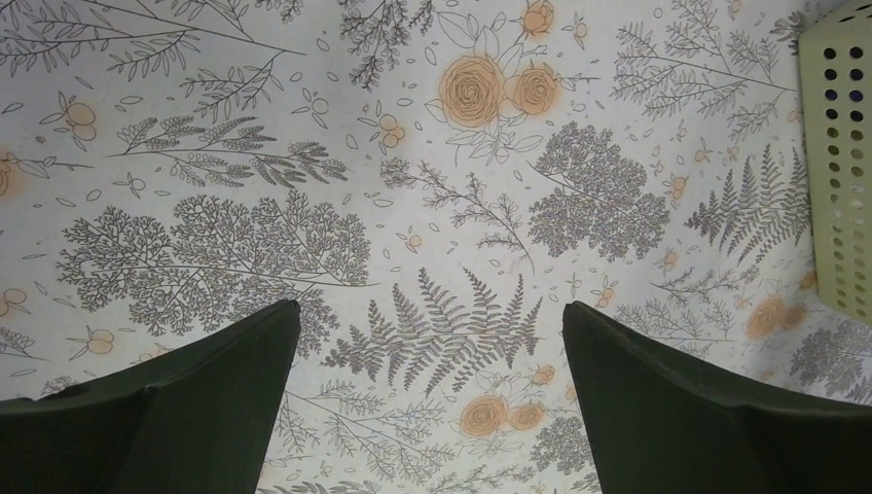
| jaw tips to the cloth at (440, 167) forward along the approach axis (inches) | 4.9 |
| the basket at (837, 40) sideways distance from gripper (inches; count right as positive) | 10.7 |
| forward reach from the jaw tips to the basket (inches) | 8.6 |
